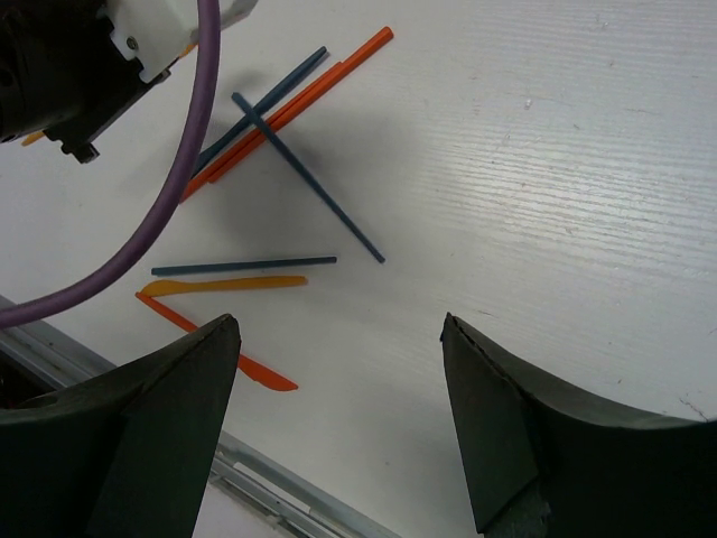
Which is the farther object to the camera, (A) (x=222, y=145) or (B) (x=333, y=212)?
(A) (x=222, y=145)

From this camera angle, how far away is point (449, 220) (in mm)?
281

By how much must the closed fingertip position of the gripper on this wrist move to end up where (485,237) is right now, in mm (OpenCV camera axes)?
(85, -40, 122)

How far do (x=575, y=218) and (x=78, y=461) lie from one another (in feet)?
0.837

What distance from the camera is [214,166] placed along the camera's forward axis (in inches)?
14.56

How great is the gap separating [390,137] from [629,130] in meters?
0.143

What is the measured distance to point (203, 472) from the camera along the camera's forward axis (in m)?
0.115

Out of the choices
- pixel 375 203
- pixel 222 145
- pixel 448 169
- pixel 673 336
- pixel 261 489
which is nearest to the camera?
pixel 673 336

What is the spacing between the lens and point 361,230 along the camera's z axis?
1.014 feet

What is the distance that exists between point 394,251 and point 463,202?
0.055 metres

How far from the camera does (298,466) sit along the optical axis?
1.058 feet

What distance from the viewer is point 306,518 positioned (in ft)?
1.046

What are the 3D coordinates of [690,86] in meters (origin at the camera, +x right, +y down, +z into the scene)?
(0.175, -0.099, 0.228)

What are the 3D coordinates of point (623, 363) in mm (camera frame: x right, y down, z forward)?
(143, 47, 235)

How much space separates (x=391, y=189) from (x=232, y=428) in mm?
227

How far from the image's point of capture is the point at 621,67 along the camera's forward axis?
24.3cm

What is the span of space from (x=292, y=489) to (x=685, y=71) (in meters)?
0.360

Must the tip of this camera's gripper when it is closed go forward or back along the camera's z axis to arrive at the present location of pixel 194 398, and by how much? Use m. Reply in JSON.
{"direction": "back", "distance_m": 0.042}

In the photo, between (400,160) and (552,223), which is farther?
(400,160)

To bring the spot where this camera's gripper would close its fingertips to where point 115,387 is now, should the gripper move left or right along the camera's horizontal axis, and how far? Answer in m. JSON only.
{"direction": "left", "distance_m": 0.040}

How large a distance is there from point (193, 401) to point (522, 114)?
247 millimetres

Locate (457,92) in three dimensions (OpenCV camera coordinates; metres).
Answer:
(0.064, -0.119, 0.284)

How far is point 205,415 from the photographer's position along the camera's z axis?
11.6 cm

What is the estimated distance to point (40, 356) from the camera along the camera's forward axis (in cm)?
48.2

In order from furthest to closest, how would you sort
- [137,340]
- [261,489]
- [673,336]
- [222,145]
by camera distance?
[137,340]
[222,145]
[261,489]
[673,336]

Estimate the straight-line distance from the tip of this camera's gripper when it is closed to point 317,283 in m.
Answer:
0.175
